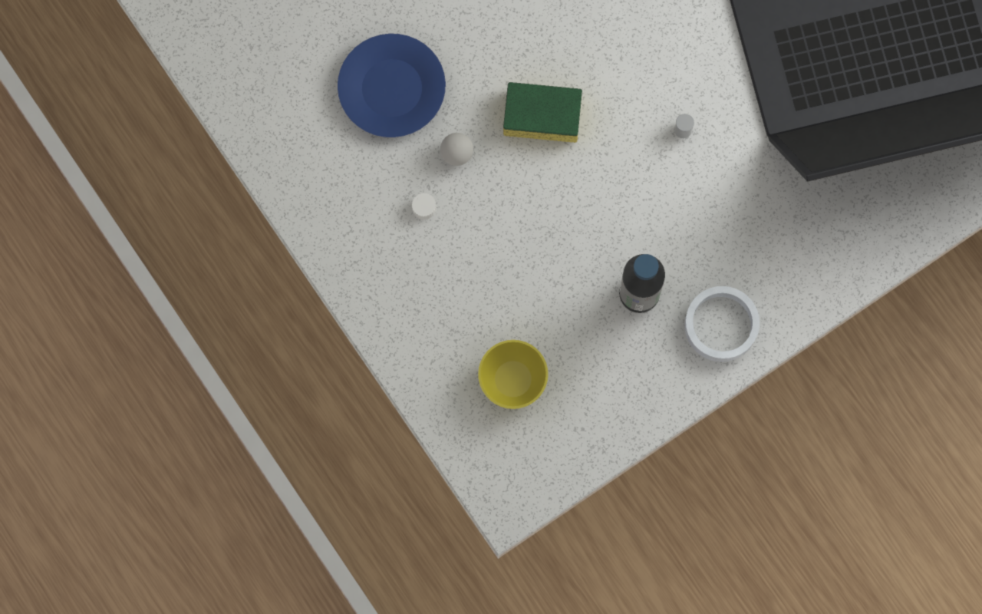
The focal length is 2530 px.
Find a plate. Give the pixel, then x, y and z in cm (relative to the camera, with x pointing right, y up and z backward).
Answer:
(391, 85), at (-13.0, 28.9, -329.9)

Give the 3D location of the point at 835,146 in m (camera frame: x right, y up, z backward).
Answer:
(0.431, 0.201, -3.160)

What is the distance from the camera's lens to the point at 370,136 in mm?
3289

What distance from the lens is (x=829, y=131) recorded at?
10.588 feet

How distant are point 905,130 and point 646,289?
38.4cm

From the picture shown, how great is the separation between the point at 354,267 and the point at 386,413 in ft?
2.731

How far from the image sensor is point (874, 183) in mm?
3272

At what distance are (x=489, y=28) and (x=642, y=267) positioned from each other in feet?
1.422

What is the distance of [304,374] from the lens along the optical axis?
4.069m

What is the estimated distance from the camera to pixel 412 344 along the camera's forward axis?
3.231 m

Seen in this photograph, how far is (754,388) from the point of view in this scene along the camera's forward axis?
4.060 m

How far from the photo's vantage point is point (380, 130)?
3.275 meters

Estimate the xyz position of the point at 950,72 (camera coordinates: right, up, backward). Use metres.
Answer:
(0.599, 0.305, -3.289)

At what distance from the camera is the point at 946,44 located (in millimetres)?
3297

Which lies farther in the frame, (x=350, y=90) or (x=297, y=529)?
(x=297, y=529)

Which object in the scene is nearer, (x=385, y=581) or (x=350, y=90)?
(x=350, y=90)

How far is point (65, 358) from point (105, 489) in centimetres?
22.5

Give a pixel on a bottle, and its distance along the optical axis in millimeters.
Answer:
(641, 283), 3112 millimeters
